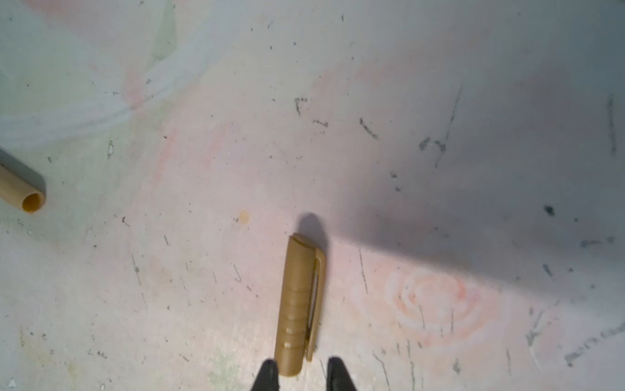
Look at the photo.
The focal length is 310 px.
What is the distance between the camera and point (611, 15)? [centimetres]

10.5cm

which one closer to camera, point (8, 21) or the orange-brown cap at (298, 305)?

The orange-brown cap at (298, 305)

closer to camera: point (497, 296) or point (75, 220)?

Point (497, 296)

Let me know the depth of point (598, 302). [centimetres]

11.3cm

Judging from the image, how far is the orange-brown cap at (298, 305) from point (473, 48)? [centimetres]

11.7cm

Can you tell how far point (473, 48) is from the camera? [centimetres]

11.6cm

